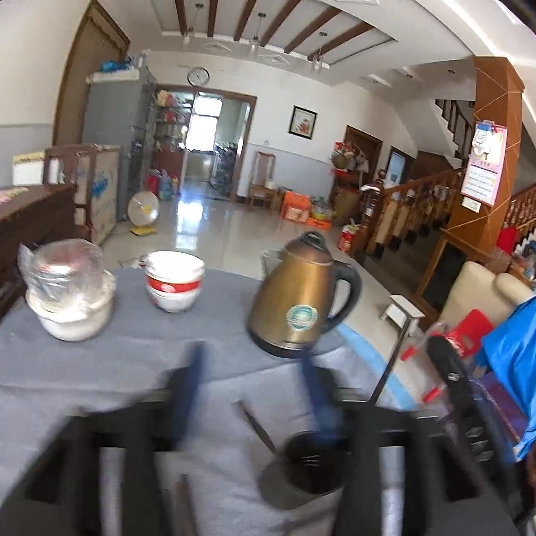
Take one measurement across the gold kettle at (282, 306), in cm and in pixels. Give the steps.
Actual span ~ 21.6 cm
Edge pixels: (249, 335), (336, 260)
Span in the image = sqrt((336 - 249)**2 + (335 - 260)**2) = 115 px
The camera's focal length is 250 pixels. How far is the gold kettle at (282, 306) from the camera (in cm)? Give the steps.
Depth = focal length * actual span / span in the image = 250 * 21.6 / 115 = 47.0 cm
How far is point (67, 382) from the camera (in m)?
0.29
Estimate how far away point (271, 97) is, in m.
3.57
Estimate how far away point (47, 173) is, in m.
1.05
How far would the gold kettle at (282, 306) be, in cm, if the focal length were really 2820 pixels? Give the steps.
Depth = focal length * actual span / span in the image = 2820 * 21.6 / 115 = 529.7 cm
